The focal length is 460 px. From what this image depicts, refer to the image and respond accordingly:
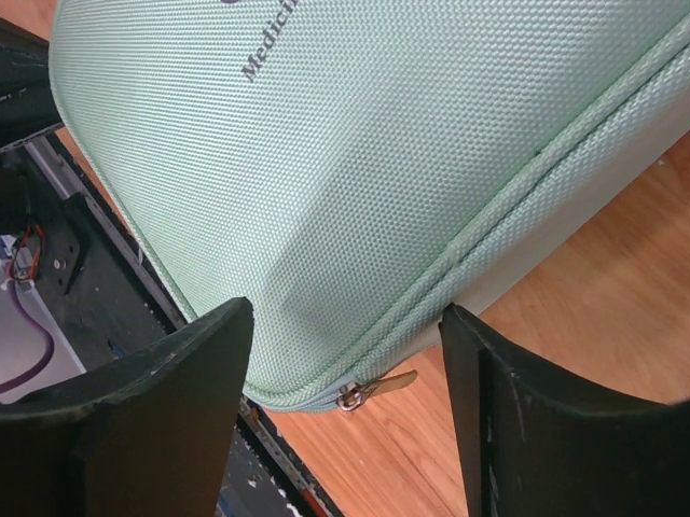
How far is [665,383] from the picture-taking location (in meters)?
0.179

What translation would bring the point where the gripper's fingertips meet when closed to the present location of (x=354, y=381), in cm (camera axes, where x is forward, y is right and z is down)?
(-0.3, 0.3, 2.2)

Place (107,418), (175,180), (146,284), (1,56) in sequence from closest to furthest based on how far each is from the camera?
(107,418), (175,180), (1,56), (146,284)

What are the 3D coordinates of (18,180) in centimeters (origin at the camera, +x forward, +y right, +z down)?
(43.4, -30.0, -7.2)

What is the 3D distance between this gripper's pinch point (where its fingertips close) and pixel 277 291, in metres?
0.026

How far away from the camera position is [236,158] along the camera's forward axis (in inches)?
6.54

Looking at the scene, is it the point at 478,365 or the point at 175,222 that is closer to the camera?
the point at 478,365

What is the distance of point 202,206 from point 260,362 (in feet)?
0.209

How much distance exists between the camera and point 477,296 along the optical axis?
0.147 m

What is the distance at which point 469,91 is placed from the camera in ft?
0.380

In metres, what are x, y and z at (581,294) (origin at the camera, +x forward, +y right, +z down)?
(0.192, 0.101, 0.015)

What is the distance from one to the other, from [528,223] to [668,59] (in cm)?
4.6

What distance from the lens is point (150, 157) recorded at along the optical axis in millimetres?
196

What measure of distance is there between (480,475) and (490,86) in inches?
3.58

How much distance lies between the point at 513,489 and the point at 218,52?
0.162m

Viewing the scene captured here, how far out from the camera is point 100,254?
0.399 meters

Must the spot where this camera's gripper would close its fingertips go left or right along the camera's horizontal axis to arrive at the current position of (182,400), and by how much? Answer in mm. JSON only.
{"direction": "left", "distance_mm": 33}

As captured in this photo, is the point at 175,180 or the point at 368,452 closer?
the point at 175,180

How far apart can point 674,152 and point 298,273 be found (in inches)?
5.79

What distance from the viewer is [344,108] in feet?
0.450

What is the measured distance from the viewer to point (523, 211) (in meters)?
0.113

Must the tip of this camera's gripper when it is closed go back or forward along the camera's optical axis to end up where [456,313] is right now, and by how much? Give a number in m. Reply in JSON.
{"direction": "back", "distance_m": 0.023}

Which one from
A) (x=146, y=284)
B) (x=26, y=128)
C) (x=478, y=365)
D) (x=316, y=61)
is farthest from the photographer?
(x=146, y=284)

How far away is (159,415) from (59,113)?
0.765ft

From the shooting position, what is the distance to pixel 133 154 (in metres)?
0.203

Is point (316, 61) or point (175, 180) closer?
point (316, 61)

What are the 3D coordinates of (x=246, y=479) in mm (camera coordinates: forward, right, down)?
(333, -70, 158)
